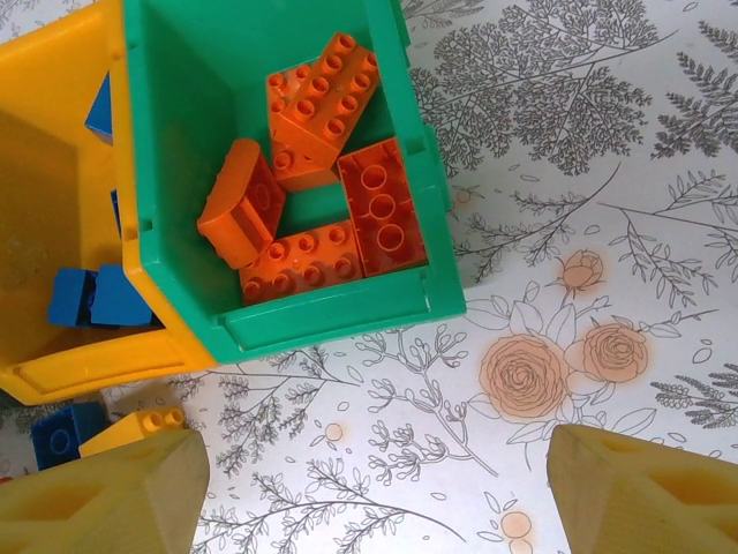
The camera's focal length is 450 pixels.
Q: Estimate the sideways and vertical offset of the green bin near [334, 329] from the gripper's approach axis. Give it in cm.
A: 1.7 cm to the left, then 3.5 cm down
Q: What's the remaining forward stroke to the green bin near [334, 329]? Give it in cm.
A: 10.3 cm
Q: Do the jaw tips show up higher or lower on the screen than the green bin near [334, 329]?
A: lower
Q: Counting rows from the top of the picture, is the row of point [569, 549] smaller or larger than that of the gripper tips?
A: larger
